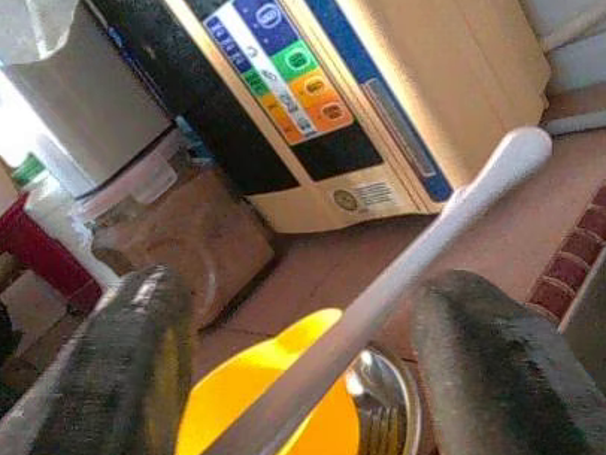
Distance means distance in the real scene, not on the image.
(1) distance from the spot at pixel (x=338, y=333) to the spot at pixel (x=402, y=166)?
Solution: Roughly 9.8 in
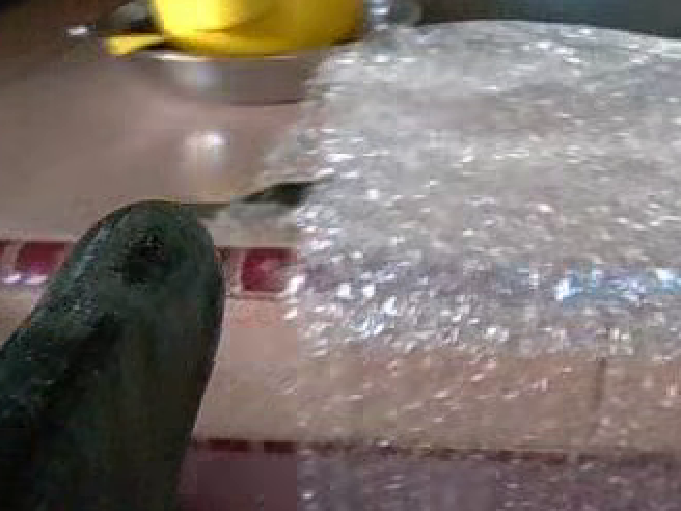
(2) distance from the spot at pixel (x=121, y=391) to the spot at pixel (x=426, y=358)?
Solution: Roughly 7.8 in
